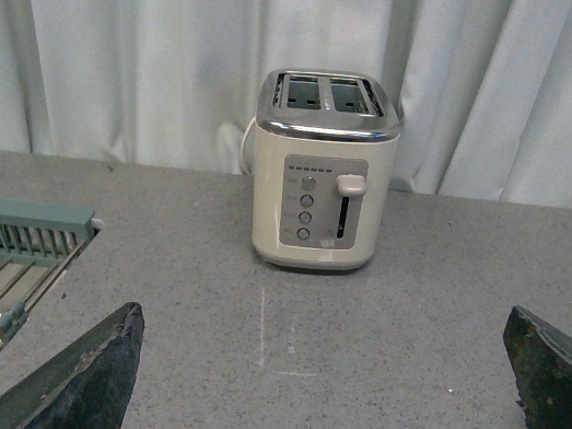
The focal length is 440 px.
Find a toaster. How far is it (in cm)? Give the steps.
Pixel: (327, 125)
Edges: (254, 164), (388, 175)
Span in the image = sqrt((388 - 254)^2 + (175 - 164)^2) = 134 px
Actual span ≈ 13.9 cm
Distance from the camera = focal length * actual span / span in the image = 440 * 13.9 / 134 = 45.6 cm
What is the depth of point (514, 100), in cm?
60.5
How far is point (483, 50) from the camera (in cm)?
59.7
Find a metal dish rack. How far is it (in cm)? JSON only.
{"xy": [9, 248], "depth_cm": 62.9}
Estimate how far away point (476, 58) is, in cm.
60.4
